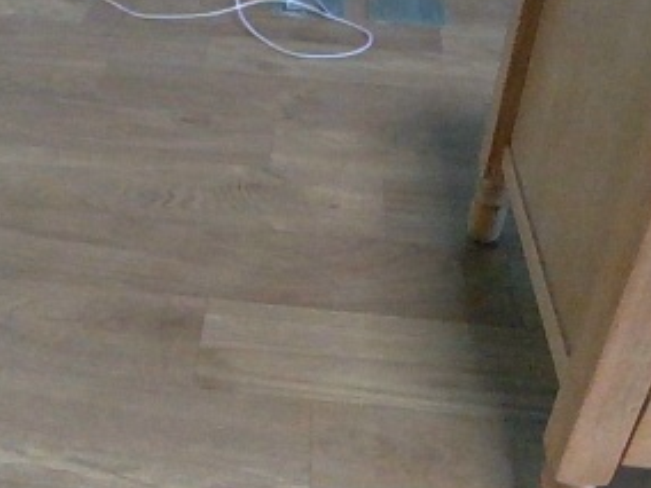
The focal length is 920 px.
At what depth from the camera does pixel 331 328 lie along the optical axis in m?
0.893

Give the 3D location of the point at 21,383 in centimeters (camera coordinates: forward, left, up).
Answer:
(79.7, 26.8, -12.3)

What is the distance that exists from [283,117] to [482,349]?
1.430ft

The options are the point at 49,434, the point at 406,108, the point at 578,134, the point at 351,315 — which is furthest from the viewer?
the point at 406,108

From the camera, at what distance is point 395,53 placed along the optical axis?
4.435 ft

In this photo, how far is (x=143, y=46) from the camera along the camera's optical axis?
1292mm

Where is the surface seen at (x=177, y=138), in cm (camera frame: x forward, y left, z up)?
(111.9, 18.4, 13.1)

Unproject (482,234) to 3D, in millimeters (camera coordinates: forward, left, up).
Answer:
(1011, -167, 12)

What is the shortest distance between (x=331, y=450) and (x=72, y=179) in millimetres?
458

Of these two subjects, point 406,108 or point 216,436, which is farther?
point 406,108

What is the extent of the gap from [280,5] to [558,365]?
92.2 cm

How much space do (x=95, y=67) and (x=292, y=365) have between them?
594 mm

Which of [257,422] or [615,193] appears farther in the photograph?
[257,422]

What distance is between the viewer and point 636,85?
545mm

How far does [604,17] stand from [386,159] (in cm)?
52.3

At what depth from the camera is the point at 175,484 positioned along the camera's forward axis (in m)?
0.733

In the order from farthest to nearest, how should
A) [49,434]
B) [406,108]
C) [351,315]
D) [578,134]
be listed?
[406,108], [351,315], [49,434], [578,134]

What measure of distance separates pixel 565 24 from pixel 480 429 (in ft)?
1.131

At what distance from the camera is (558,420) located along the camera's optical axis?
0.654 m

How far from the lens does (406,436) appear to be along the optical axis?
0.797m

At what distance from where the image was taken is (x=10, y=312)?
863 millimetres

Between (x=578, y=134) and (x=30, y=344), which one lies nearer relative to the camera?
(x=578, y=134)

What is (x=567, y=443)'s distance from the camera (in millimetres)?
634
